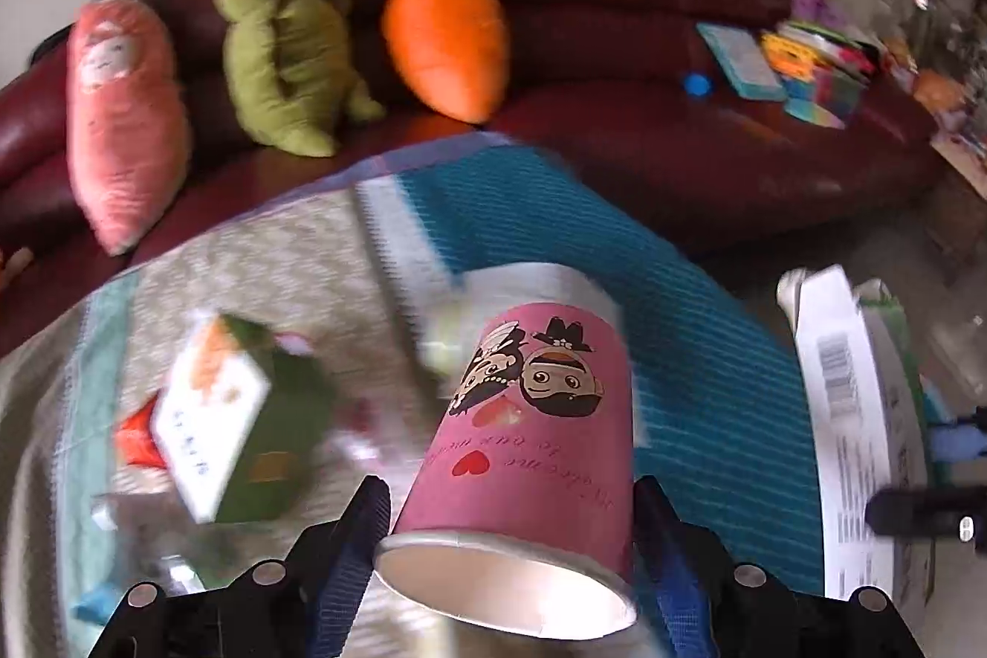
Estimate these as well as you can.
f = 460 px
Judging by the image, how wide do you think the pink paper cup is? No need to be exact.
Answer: 50 millimetres
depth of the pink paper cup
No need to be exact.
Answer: 82 millimetres
